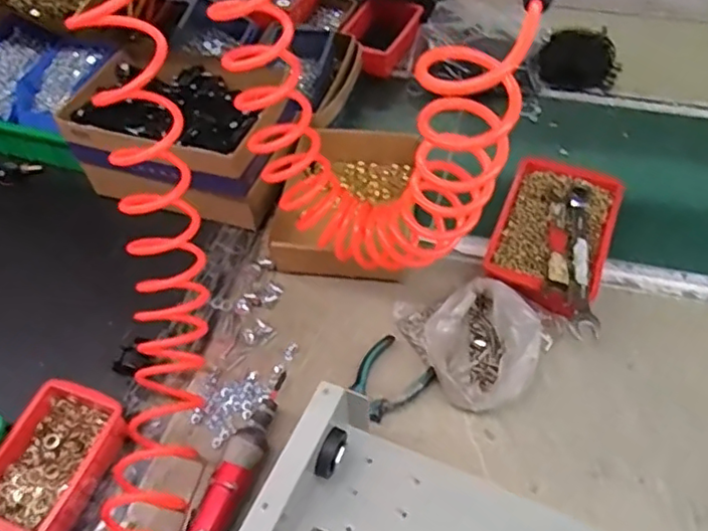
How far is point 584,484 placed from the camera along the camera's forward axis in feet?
2.106

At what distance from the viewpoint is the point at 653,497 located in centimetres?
63.1

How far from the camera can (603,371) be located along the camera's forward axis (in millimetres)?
713

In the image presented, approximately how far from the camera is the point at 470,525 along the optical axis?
0.597 meters

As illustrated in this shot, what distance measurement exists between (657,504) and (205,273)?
58.3 centimetres

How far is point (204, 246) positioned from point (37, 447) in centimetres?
31.1

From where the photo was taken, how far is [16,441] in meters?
0.658

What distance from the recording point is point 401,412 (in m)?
0.688

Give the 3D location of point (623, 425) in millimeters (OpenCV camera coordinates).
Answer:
(294, 175, 679)

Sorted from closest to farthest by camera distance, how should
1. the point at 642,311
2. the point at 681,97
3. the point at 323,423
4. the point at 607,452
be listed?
the point at 323,423, the point at 607,452, the point at 642,311, the point at 681,97

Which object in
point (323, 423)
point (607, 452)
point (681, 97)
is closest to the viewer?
point (323, 423)

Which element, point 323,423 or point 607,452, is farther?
point 607,452

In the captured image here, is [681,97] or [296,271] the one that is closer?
[296,271]

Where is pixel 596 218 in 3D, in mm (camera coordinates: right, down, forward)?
(299, -58, 767)

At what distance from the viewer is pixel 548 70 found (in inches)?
39.18

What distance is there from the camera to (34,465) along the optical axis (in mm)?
657

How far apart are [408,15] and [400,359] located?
620 millimetres

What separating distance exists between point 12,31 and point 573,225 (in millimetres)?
881

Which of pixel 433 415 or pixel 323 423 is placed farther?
pixel 433 415

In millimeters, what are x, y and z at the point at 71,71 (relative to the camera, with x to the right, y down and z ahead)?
(-411, -282, 931)

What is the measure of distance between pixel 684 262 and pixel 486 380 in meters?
0.330

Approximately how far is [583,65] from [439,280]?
477 mm

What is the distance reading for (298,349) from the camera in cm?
75.1
